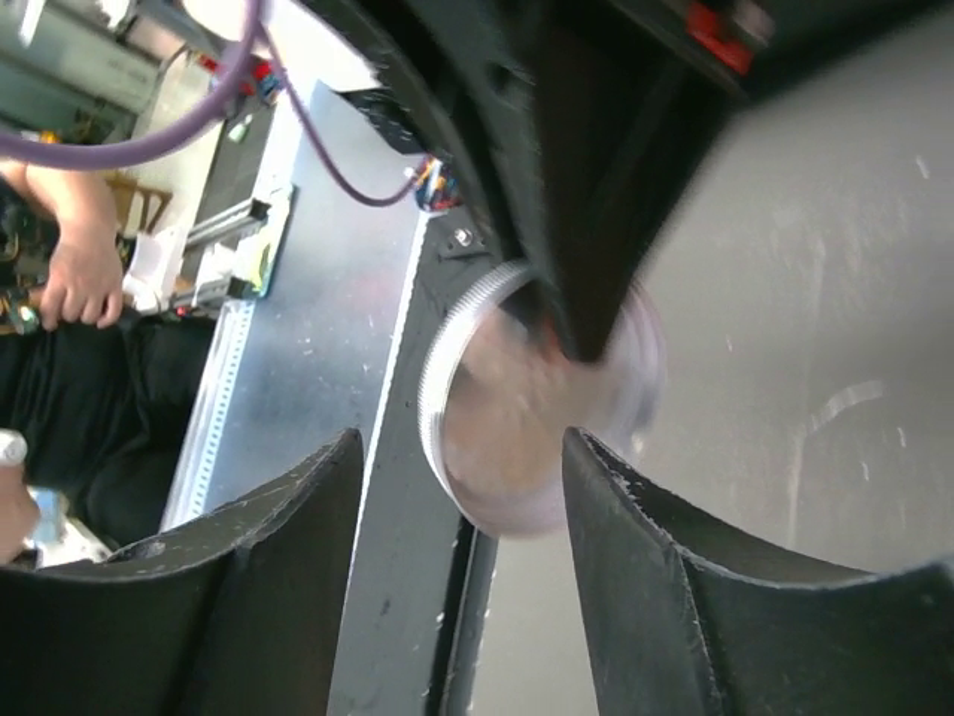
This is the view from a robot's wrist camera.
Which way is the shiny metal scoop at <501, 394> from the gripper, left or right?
right

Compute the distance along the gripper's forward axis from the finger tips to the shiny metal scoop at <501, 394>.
0.7 in

